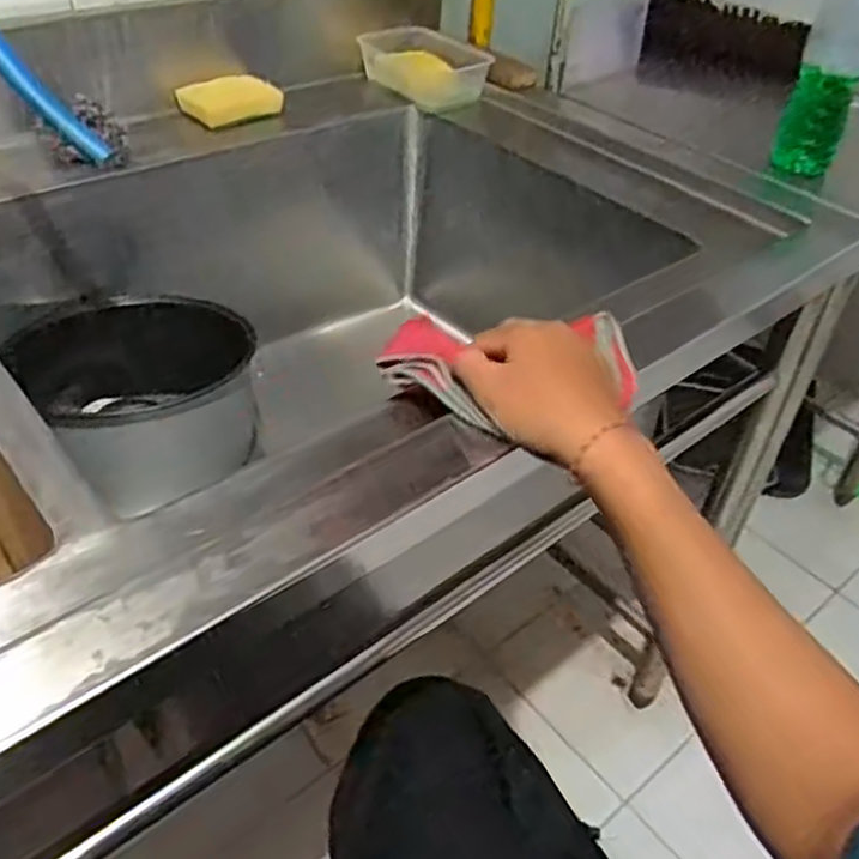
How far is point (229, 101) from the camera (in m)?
0.970
